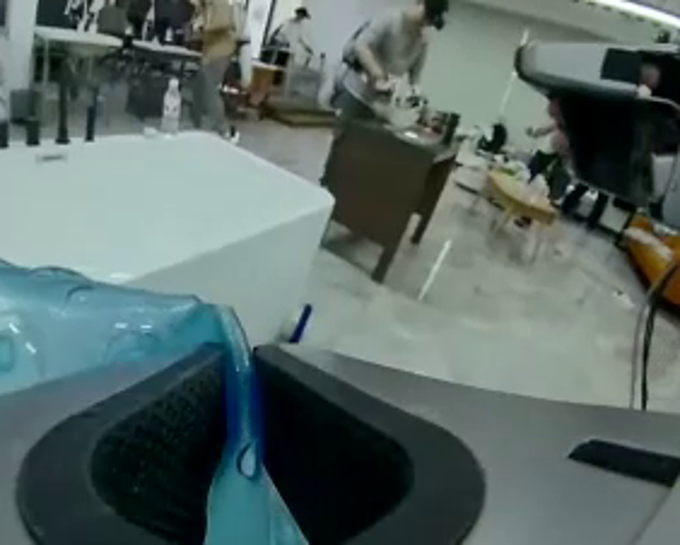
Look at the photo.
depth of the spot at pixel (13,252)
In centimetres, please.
52.7 centimetres.

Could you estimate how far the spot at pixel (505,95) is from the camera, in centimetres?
523.4 centimetres.

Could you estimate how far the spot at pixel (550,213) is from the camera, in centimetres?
290.7 centimetres.

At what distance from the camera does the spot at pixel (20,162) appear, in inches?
29.0 inches.

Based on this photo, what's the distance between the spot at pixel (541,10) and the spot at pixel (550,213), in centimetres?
352.7 centimetres.

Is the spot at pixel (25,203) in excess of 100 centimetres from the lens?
Nope.

